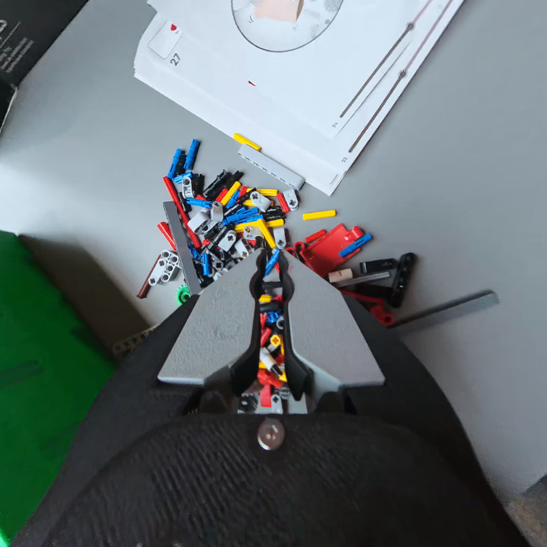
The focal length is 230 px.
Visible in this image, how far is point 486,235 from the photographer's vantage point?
15.6cm

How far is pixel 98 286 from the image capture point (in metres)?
0.20

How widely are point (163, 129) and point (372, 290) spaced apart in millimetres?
207

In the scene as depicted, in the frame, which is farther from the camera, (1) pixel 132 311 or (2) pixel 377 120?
(1) pixel 132 311

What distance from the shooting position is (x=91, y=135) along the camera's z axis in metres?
0.20

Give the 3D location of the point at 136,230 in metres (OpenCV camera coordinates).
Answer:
(-0.115, -0.036, 0.192)

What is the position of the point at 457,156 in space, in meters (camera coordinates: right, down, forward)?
(0.127, -0.081, 0.158)

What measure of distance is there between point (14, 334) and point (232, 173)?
180 millimetres

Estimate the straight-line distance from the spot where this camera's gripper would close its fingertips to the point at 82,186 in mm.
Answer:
181

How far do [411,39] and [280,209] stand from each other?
143mm

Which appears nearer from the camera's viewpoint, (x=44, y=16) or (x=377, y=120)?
(x=377, y=120)

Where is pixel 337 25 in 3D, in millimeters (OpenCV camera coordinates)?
(45, -177, 163)

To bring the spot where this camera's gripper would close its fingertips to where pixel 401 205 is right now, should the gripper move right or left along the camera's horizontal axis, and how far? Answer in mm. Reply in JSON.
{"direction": "right", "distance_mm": 92}

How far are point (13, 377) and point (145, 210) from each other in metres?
0.13

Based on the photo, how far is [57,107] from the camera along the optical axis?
200mm

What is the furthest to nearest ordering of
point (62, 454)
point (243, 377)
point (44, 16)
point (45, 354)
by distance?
1. point (44, 16)
2. point (45, 354)
3. point (62, 454)
4. point (243, 377)

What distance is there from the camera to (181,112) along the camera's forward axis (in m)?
0.18

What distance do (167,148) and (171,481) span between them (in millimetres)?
213

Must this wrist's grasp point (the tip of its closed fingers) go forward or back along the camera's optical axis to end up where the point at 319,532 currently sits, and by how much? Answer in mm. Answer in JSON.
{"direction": "back", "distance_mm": 114}

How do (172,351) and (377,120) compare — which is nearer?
(172,351)

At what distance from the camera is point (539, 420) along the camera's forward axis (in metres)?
0.15

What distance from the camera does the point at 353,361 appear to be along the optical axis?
69 mm

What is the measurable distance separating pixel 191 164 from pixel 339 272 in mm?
142

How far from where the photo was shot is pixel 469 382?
15.9 centimetres

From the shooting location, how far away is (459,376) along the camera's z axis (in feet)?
0.53

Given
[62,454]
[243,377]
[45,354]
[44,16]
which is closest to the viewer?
[243,377]

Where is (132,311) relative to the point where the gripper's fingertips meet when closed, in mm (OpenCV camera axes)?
(-119, 47, 41)
